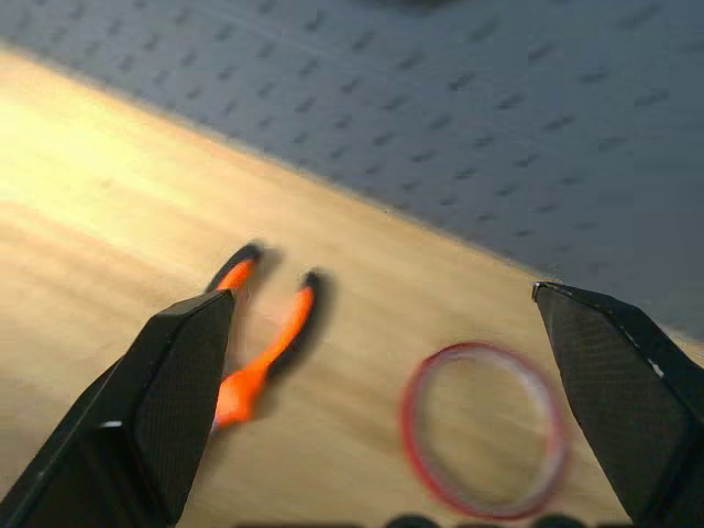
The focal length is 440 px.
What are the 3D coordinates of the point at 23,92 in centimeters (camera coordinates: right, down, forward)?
(-21.8, -11.6, 28.5)

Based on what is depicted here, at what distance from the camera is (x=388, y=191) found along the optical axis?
27.1 centimetres

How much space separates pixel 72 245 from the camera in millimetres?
240

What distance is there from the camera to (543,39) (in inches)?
6.73

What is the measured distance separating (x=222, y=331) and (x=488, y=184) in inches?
7.45

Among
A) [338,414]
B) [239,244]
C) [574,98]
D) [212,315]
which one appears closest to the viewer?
[212,315]

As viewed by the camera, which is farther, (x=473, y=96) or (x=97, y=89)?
(x=97, y=89)

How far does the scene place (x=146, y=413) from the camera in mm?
63

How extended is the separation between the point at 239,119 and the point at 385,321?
0.495ft

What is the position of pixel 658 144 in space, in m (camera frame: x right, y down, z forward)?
(0.137, -0.054, 0.191)

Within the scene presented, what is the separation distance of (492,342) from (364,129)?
0.146 metres

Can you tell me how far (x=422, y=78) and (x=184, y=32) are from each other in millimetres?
129

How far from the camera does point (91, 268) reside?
0.236m

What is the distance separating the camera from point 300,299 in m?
0.247

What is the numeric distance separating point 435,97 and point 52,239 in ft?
0.720

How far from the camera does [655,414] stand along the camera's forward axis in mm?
66

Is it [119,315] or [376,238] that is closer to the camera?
[119,315]

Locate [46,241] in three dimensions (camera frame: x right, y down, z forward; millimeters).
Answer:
(-168, -14, 237)

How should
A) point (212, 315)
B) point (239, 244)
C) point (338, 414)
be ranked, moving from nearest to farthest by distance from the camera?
point (212, 315) → point (338, 414) → point (239, 244)

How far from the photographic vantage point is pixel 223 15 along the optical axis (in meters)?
0.210

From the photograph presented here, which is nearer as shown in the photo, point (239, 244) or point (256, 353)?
point (256, 353)

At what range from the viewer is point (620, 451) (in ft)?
0.242

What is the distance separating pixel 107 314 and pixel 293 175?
0.462ft
